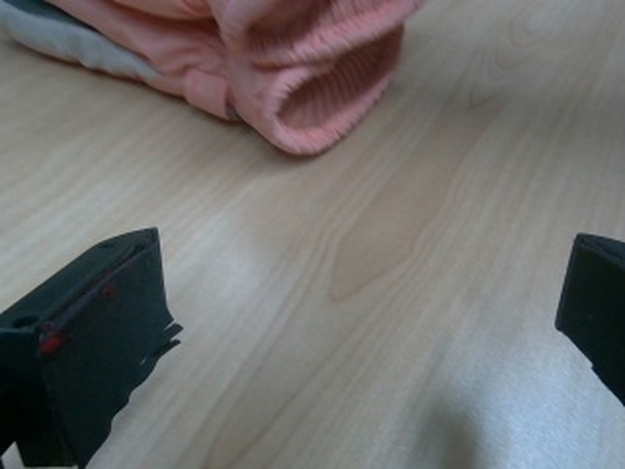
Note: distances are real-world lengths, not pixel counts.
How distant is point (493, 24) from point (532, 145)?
0.12 m

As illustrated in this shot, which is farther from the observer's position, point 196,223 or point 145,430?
point 196,223

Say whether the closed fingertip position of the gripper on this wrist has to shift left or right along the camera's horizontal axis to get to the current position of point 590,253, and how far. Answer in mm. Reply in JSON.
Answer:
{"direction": "right", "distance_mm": 42}

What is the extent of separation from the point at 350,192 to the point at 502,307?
6.8cm

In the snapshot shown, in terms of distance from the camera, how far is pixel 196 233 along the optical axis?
0.491 ft

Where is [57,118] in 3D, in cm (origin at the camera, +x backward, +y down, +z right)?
(-18.9, -5.1, -11.2)

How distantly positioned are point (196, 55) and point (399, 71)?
105 millimetres

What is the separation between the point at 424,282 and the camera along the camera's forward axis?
139mm

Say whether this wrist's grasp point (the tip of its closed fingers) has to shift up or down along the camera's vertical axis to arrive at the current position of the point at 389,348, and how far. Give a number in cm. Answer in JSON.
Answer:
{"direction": "down", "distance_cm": 2.6}

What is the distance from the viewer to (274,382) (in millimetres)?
117

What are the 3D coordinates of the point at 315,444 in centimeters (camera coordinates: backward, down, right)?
(-10.7, 5.3, 0.1)

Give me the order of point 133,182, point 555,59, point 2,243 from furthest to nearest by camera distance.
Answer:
point 555,59 → point 133,182 → point 2,243

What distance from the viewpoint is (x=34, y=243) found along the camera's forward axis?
0.475ft

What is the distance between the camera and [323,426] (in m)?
0.11

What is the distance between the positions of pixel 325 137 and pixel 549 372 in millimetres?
117

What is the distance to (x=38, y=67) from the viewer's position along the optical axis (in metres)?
0.21

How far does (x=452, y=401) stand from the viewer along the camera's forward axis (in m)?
0.12

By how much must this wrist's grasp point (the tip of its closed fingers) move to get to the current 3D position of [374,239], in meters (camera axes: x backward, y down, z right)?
(-0.037, -0.006, 0.010)

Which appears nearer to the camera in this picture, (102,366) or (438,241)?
(102,366)

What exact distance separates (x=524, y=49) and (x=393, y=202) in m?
0.16

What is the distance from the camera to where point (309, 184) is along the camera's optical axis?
16.6cm

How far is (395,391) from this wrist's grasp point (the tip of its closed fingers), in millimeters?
37

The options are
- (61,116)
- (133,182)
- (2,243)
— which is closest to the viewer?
(2,243)

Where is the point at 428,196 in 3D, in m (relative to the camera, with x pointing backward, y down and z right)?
(-0.164, -0.015, 0.045)

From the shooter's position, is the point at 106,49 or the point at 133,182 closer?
the point at 133,182

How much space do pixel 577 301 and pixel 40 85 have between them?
235 millimetres

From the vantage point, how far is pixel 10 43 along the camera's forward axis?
227mm
